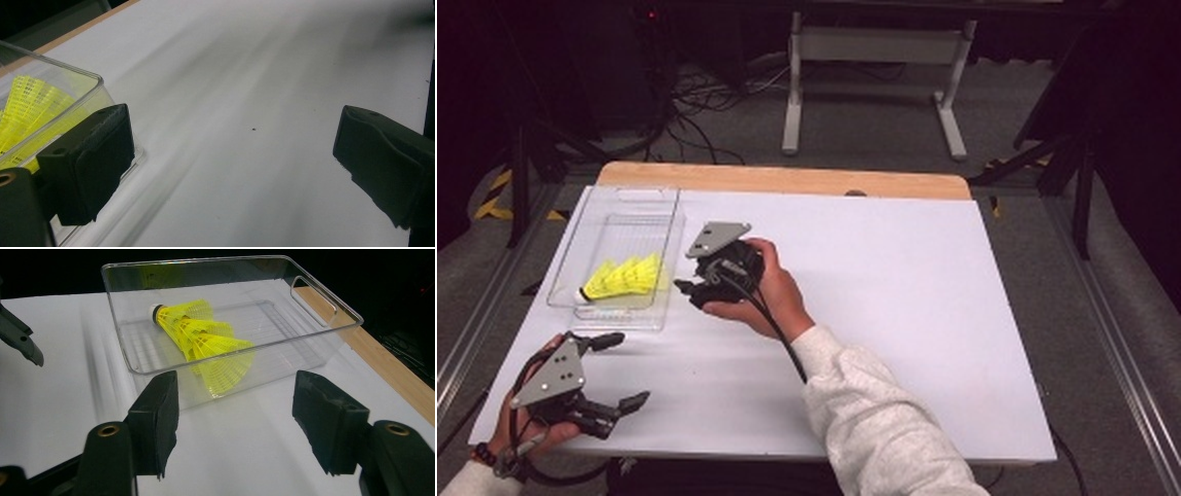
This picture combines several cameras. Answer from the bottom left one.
How far is the shuttlecocks @ 205,339 to the surface at 203,307? No need to be exact. Tell me briefly.
Answer: Roughly 6 centimeters in a straight line.
Can you see whether the tray @ 329,302 or the shuttlecocks @ 205,339 is farther from the camera? Answer in a sentence.
Answer: The tray is further.
Say the depth of the surface at 370,371. No need to be exact. Answer in a sentence.
Answer: I'd say 32 centimeters.
Can you measure the surface at 370,371 to the tray @ 329,302? No need to be exact. Answer in a sentence.
Answer: It's about 12 centimeters.
Of the surface at 310,263 and the surface at 203,307, which lies nearer to the camera? Tell me briefly.
Answer: the surface at 203,307
How far apart are the surface at 417,349 and the surface at 365,382 in real space, point to point? No need to be exact. Tell me briefly.
Answer: Roughly 158 centimeters in a straight line.
Is the surface at 163,292 less than 10 centimeters away from where the picture was taken?
Answer: No.
I need to know which of the surface at 417,349 and the surface at 365,382 is farther from the camera. Answer in a sentence.
Answer: My answer is the surface at 417,349.
